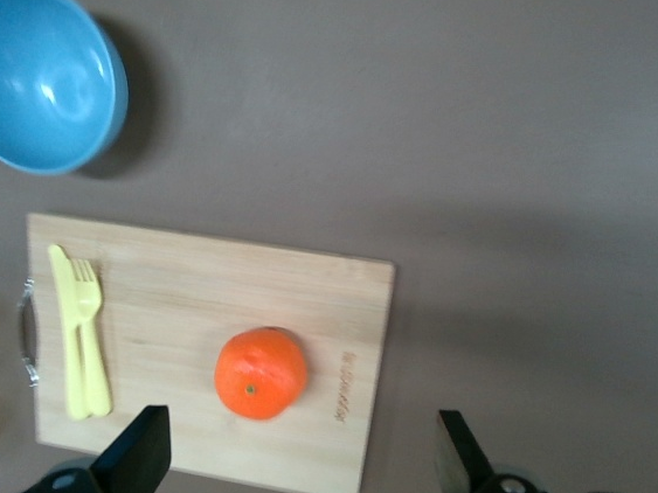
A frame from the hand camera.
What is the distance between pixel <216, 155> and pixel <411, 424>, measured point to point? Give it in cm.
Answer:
approx. 30.0 centimetres
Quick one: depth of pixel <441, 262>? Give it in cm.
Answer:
approx. 38.5 centimetres
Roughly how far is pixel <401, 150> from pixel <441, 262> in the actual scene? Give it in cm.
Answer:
approx. 10.0 centimetres
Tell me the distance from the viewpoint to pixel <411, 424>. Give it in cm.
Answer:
approx. 41.6 centimetres
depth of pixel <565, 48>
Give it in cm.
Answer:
approx. 34.5 centimetres
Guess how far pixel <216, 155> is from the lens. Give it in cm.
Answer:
approx. 39.0 centimetres
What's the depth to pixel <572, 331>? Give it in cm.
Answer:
approx. 38.3 centimetres
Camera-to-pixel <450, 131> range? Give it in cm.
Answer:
approx. 36.5 centimetres
